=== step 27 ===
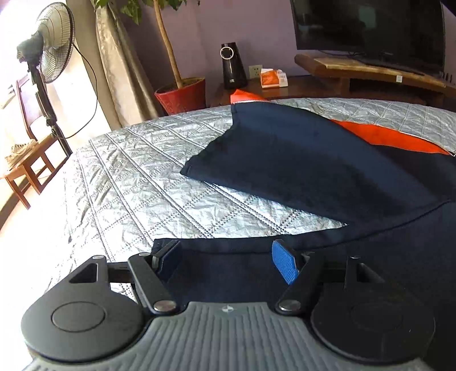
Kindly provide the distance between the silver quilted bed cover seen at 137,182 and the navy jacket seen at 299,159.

About 238 mm

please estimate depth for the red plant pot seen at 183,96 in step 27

About 852 mm

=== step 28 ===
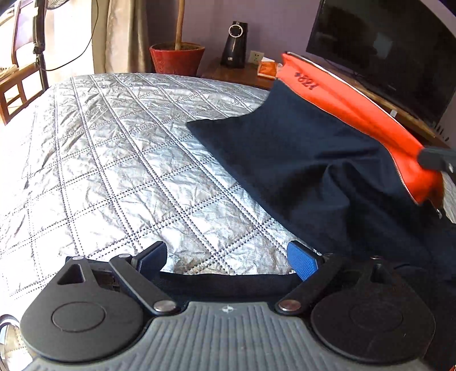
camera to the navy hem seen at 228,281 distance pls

About 146 mm

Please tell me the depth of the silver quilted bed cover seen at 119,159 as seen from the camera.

About 223 mm

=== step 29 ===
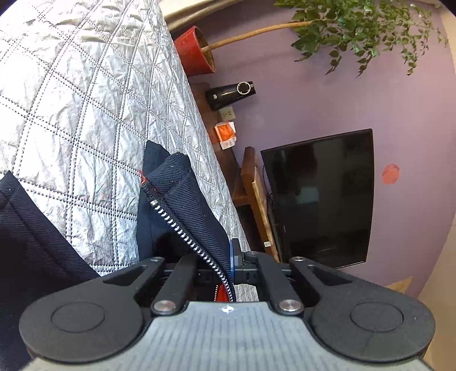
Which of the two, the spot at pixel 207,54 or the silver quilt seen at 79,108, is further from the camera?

The spot at pixel 207,54

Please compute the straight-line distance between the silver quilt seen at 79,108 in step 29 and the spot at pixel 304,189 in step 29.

About 1175 mm

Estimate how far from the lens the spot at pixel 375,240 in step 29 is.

About 1613 mm

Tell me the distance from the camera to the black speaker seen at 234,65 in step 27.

About 927 mm

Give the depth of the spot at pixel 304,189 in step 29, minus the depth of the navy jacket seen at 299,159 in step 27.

901 mm

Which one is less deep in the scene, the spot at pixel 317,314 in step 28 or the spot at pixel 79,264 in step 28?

The spot at pixel 317,314 in step 28

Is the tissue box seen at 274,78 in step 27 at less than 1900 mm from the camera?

Yes

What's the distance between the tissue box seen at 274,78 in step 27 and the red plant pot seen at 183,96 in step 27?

About 441 mm

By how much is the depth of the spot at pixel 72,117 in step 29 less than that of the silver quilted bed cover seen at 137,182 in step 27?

167 mm

